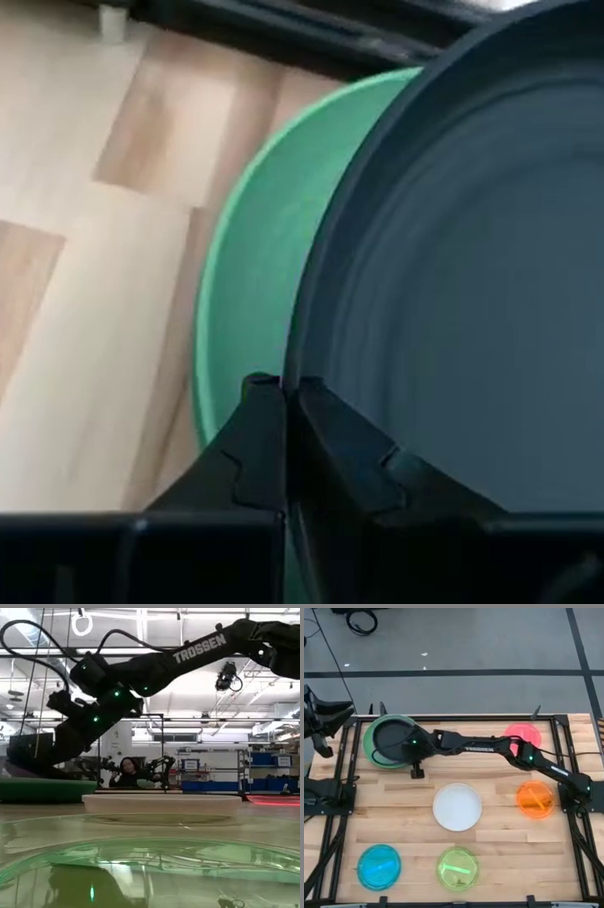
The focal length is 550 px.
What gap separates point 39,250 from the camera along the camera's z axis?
192 mm

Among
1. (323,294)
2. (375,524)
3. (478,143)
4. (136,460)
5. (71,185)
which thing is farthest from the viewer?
(71,185)

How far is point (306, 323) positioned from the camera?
109mm

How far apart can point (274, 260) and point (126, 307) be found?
0.056 meters

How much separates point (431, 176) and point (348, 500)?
93 millimetres

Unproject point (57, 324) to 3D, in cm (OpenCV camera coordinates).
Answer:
(-8.4, 0.8, 18.0)

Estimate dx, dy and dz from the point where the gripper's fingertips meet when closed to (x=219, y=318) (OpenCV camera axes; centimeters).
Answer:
(-2.3, -1.5, 4.8)

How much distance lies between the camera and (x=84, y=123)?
8.92 inches

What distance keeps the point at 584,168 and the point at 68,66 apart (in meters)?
0.214

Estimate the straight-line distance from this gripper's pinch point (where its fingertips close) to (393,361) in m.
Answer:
0.034

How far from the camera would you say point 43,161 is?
0.211m

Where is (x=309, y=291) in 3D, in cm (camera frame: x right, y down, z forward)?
(0.1, -0.2, 11.1)

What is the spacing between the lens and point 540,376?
14.7 centimetres

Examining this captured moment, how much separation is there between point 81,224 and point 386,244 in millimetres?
126

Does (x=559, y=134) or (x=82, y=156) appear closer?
(x=559, y=134)

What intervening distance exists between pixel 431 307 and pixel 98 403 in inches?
4.24

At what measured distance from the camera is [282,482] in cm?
6.6

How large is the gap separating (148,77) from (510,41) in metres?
0.174

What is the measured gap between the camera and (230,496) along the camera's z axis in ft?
0.199

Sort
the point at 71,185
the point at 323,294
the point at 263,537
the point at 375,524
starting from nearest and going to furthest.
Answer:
the point at 263,537
the point at 375,524
the point at 323,294
the point at 71,185

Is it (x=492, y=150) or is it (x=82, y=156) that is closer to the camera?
(x=492, y=150)

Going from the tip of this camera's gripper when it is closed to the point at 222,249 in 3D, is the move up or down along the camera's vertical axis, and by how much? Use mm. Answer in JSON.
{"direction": "up", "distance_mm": 35}

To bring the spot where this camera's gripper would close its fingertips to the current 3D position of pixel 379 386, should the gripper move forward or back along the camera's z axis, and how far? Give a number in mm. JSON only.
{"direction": "forward", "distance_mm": 22}

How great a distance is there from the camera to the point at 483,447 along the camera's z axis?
0.460 feet

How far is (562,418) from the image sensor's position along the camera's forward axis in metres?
0.148

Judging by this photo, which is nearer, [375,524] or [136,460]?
[375,524]

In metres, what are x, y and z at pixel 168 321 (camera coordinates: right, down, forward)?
(-0.048, 0.007, 0.192)
